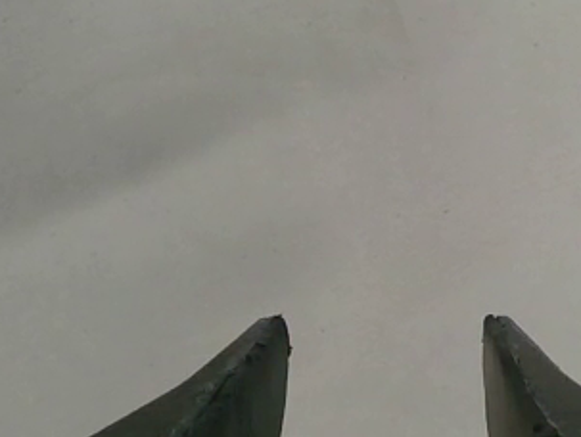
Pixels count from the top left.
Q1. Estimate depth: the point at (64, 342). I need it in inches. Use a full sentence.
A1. Measured from the camera, the point at (64, 342) is 9.1 inches away.

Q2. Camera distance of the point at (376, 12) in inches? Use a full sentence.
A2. In camera coordinates, the point at (376, 12) has a depth of 8.5 inches.

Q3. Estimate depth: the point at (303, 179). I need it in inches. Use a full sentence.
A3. Measured from the camera, the point at (303, 179) is 9.1 inches away.

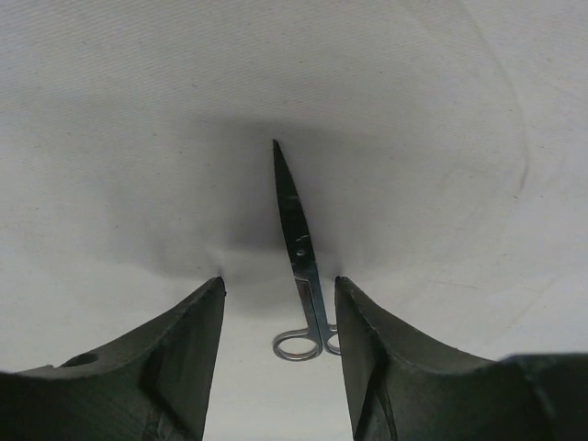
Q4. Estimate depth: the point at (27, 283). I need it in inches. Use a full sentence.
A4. Measured from the camera, the point at (27, 283) is 5.9 inches away.

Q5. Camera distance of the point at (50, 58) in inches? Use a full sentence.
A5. In camera coordinates, the point at (50, 58) has a depth of 3.6 inches.

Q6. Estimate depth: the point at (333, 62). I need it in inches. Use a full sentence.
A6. Measured from the camera, the point at (333, 62) is 3.7 inches away.

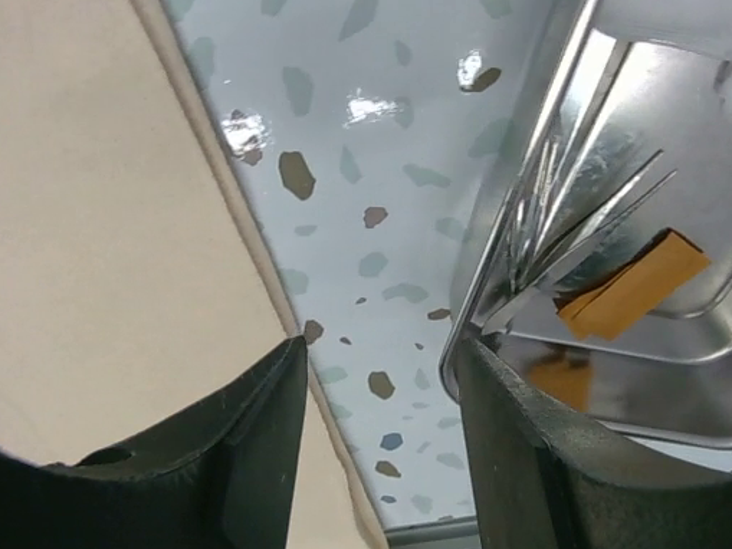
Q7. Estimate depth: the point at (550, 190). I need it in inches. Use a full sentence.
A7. Measured from the camera, the point at (550, 190) is 8.3 inches away.

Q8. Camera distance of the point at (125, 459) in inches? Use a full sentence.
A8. In camera coordinates, the point at (125, 459) has a depth of 2.8 inches.

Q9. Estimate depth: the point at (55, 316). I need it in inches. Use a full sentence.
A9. Measured from the camera, the point at (55, 316) is 10.1 inches away.

